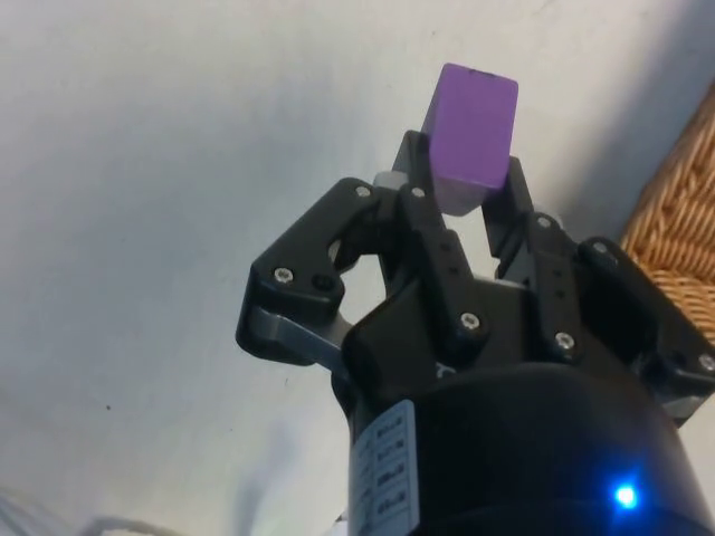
### How far away from the viewer does the spot at column 116, row 66 sit in meters? Leave out the unit.
0.360

### How far away from the viewer does the spot at column 36, row 480 sit in meters? Leave out the unit.
0.532

### How far away from the viewer does the spot at column 137, row 500 sit in meters? Leave out the unit.
0.543

### How far away from the viewer does the spot at column 169, row 455 sit in meters? Leave out the unit.
0.517

### How far away from the viewer does the spot at column 533, row 184 sit in meters? Leave out the unit.
0.396

### How far away from the viewer does the spot at column 465, row 40 sit in meters? Leave out the unit.
0.351

### For this image, determine the depth of the spot at column 308, row 40. (Unit: meters) Leave out the unit.
0.352

